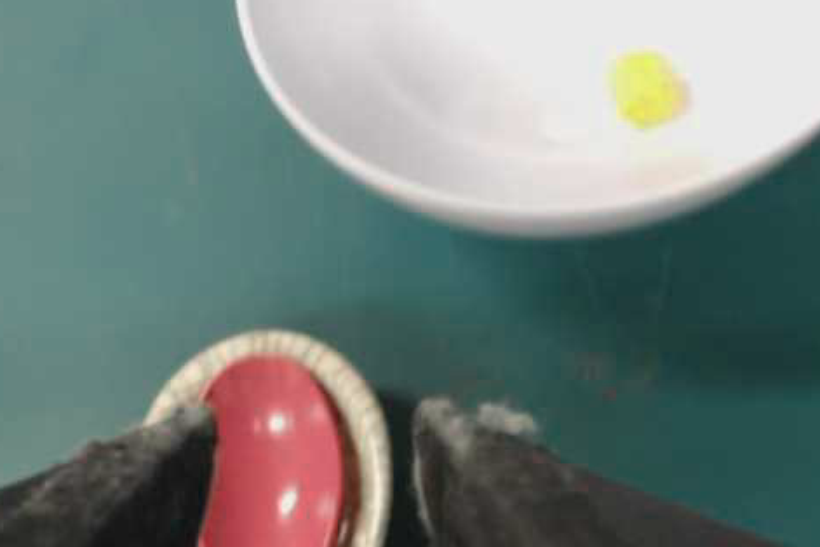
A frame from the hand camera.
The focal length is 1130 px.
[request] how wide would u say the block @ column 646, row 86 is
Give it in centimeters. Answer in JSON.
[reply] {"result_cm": 1.7}
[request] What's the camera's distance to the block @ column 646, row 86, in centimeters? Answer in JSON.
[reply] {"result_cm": 28.5}
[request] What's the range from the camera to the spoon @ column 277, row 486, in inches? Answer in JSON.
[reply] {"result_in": 10.4}
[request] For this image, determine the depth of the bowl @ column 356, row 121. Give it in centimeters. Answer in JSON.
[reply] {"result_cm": 27.2}
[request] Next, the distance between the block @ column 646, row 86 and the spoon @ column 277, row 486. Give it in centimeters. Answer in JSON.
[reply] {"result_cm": 13.7}
